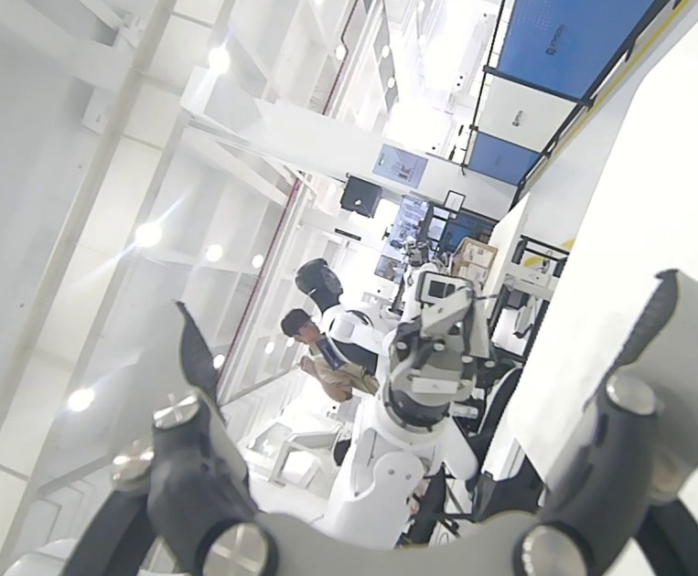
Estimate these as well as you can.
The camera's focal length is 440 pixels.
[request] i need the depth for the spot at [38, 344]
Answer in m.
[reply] It's about 5.837 m away.
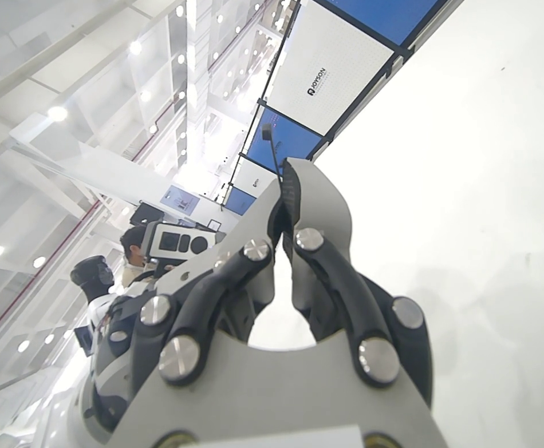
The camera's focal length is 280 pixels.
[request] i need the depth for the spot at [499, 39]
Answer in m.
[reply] It's about 0.212 m away.
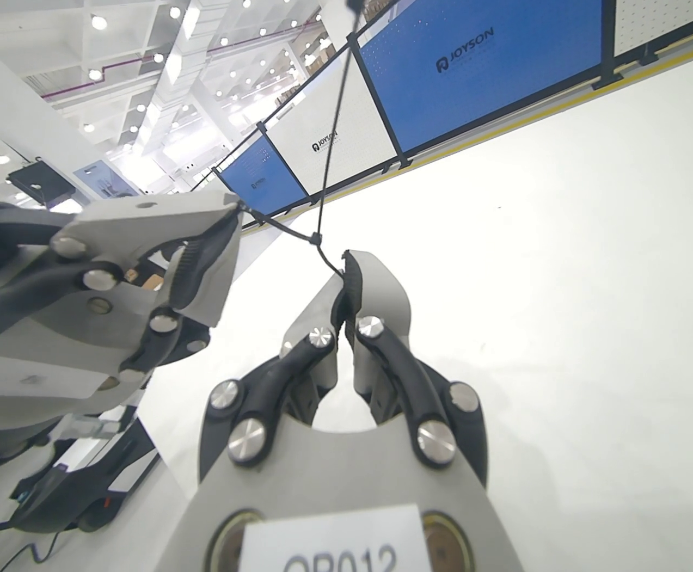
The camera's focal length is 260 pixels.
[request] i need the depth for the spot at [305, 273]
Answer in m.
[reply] It's about 0.425 m away.
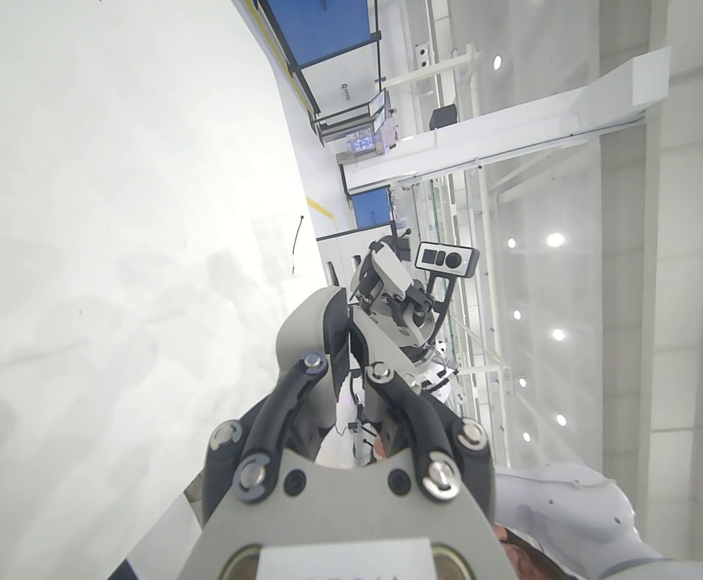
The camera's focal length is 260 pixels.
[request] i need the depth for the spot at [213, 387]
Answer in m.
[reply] It's about 0.223 m away.
